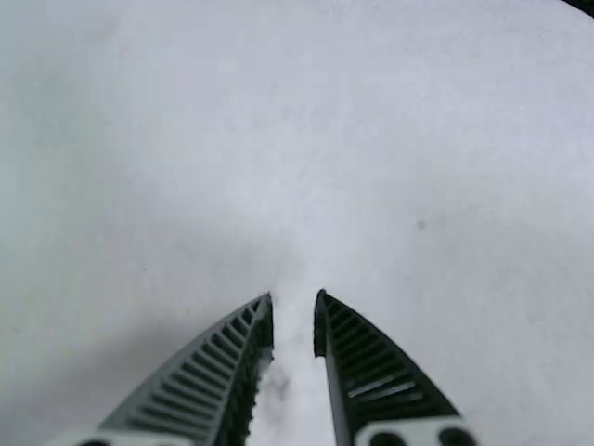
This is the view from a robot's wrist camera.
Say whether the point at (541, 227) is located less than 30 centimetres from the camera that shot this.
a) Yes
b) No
a)
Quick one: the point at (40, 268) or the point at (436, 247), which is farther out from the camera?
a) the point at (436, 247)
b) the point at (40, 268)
a)
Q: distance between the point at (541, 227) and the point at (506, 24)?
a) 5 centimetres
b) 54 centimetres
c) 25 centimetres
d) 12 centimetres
d)
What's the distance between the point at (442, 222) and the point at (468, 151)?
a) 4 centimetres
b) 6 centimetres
a)
